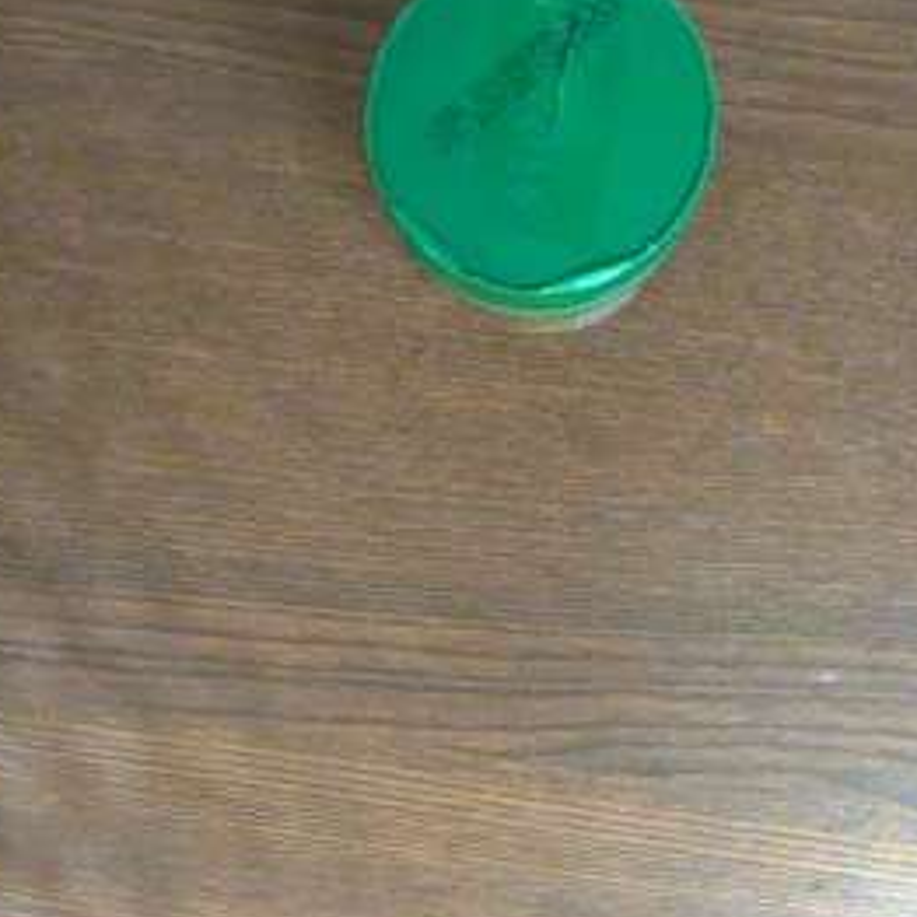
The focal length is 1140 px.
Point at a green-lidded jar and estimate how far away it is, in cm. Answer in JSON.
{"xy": [544, 96], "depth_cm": 21.0}
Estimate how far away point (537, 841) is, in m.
0.304
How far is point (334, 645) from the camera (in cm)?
30.4
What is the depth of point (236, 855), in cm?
30.7
